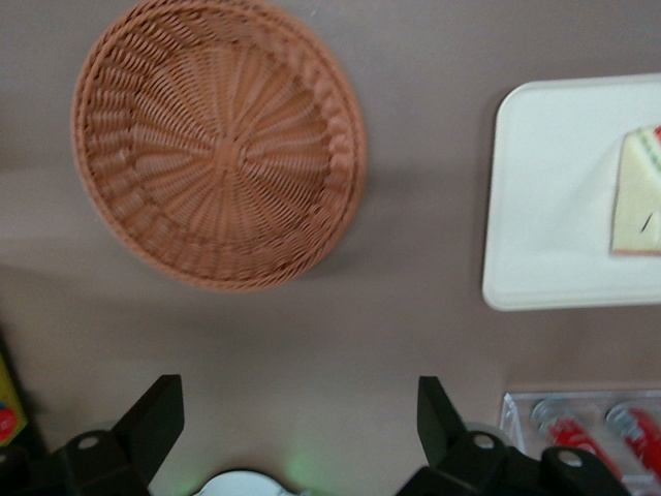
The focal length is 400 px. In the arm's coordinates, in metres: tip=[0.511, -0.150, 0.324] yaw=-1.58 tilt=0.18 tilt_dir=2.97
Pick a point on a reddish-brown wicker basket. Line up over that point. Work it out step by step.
Reddish-brown wicker basket: pixel (219, 133)
Going straight down, the gripper lands at: (328, 213)
Gap right in the image ≈ -0.117 m
Gap up in the image ≈ 0.082 m
Image right, in the arm's axes = (cos(yaw), sin(yaw)) = (cos(-1.58), sin(-1.58)) = (-0.009, -1.000)
Image up, in the arm's axes = (-sin(yaw), cos(yaw)) = (1.000, -0.009)
Move = gap right × image right + gap up × image up = -0.117 × (-0.009, -1.000) + 0.082 × (1.000, -0.009) = (0.083, 0.116) m
Goal = tip + move = (0.511, -0.150) + (0.083, 0.116) = (0.594, -0.034) m
Distance to move = √(0.083² + 0.116²) = 0.143 m
Lined up before the move (within 0.02 m)? 0.143 ≥ 0.02, so no
